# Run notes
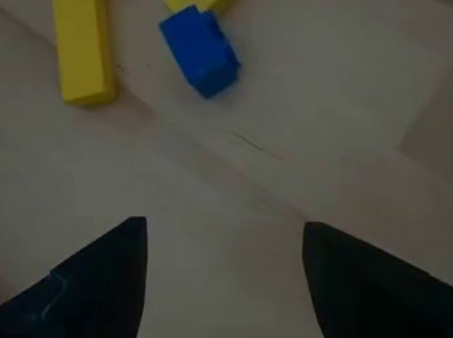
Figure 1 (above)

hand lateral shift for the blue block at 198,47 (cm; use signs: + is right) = -0.7
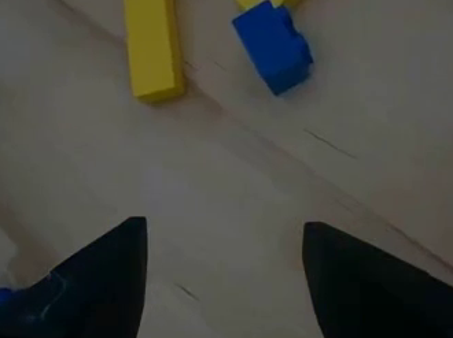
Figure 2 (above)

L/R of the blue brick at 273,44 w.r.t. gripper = right
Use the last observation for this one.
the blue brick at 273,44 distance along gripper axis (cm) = 10.0
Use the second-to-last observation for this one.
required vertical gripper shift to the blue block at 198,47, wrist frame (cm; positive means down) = -3.3
